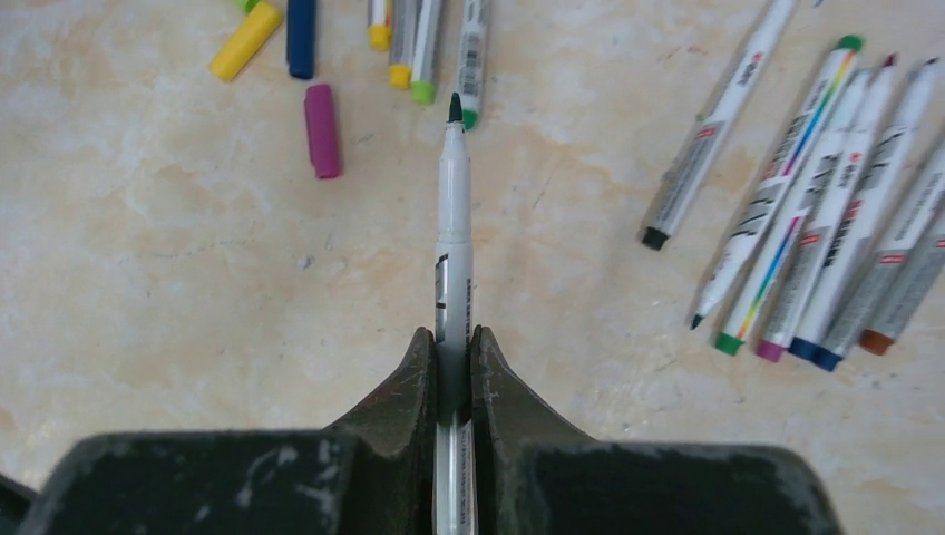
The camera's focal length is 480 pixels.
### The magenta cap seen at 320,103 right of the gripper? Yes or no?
no

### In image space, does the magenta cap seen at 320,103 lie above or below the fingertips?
above

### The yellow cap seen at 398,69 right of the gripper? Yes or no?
no

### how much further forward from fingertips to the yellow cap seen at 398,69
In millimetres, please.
125 millimetres

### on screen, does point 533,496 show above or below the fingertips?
below

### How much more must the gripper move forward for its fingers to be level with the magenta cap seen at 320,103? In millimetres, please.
118 millimetres

